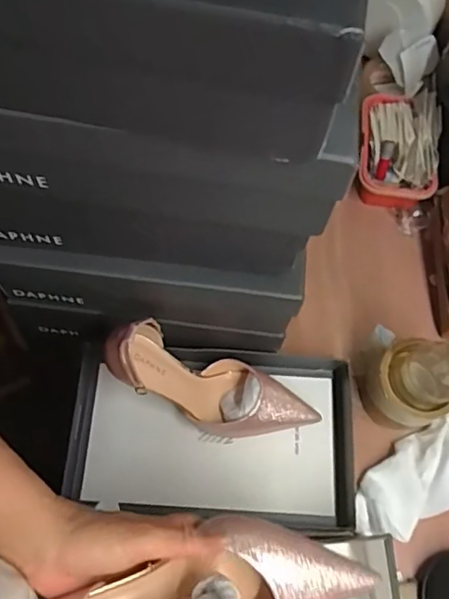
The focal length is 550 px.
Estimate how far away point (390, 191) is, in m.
0.728
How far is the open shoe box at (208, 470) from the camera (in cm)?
62.3
